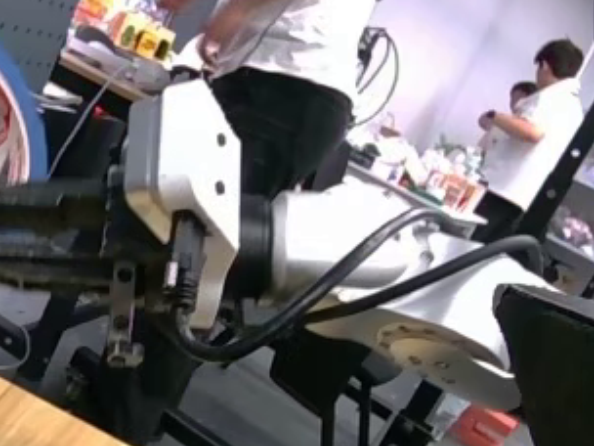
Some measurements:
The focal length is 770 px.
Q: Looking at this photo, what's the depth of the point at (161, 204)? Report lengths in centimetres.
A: 28.5 centimetres
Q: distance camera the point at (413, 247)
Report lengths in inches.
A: 14.8 inches
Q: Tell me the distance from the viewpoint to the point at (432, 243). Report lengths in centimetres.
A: 38.4 centimetres
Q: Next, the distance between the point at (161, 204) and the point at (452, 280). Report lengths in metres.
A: 0.155 metres
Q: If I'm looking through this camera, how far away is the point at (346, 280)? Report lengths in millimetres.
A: 353 millimetres
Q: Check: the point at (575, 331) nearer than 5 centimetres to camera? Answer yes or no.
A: no
